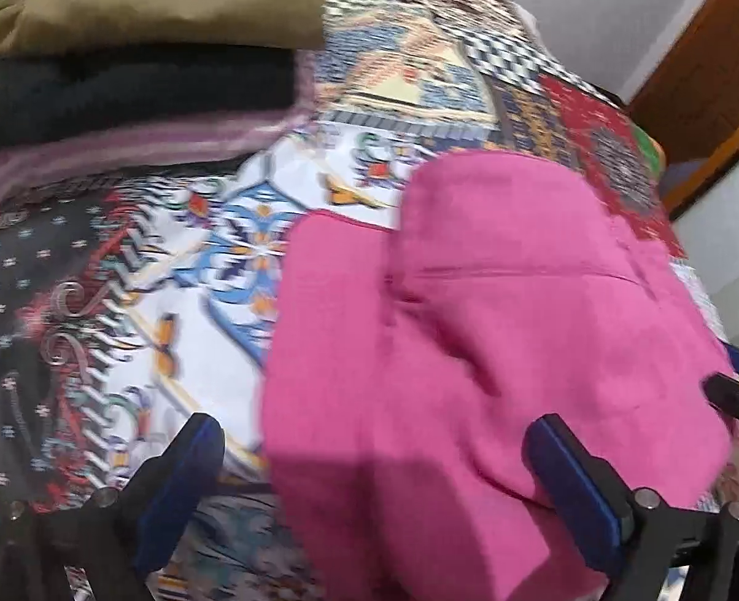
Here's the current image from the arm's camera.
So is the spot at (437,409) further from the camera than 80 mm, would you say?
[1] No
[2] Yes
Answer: [2] Yes
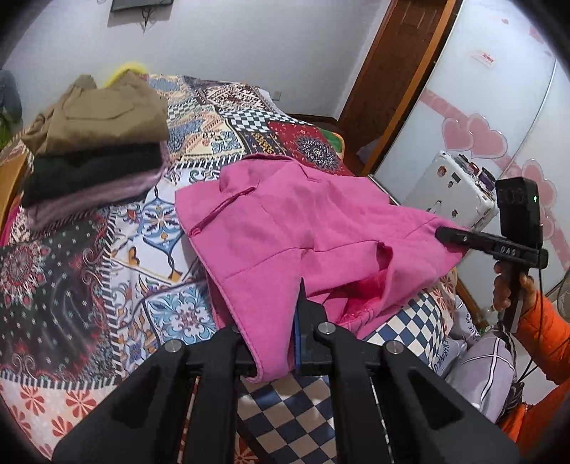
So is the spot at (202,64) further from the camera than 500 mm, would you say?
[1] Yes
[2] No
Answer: [1] Yes
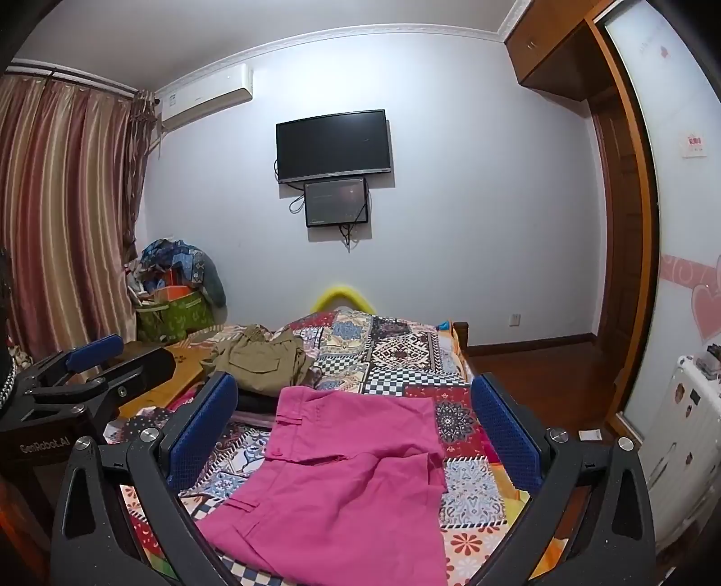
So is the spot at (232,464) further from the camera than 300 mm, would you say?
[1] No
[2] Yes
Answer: [2] Yes
